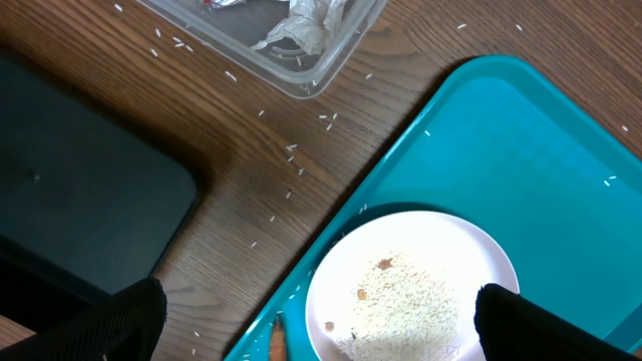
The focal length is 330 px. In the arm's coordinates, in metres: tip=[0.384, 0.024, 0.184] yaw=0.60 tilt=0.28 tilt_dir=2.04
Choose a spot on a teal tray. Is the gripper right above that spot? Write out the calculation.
Teal tray: at (512, 165)
Spot straight below the gripper: (313, 180)
Error right in the image: about 0.171 m
Error up in the image: about 0.014 m
Image right, in the arm's axes = (cos(yaw), sin(yaw)) = (cos(0.60), sin(0.60)) = (0.825, 0.565)
Image up, in the arm's axes = (-sin(yaw), cos(yaw)) = (-0.565, 0.825)
Move = error right * image right + error up * image up = 0.171 * (0.825, 0.565) + 0.014 * (-0.565, 0.825) = (0.133, 0.108) m
Goal = tip + move = (0.384, 0.024) + (0.133, 0.108) = (0.517, 0.132) m
Length of the move = sqrt(0.133^2 + 0.108^2) = 0.171 m
Lined up (within 0.02 m)? 0.171 >= 0.02, so no
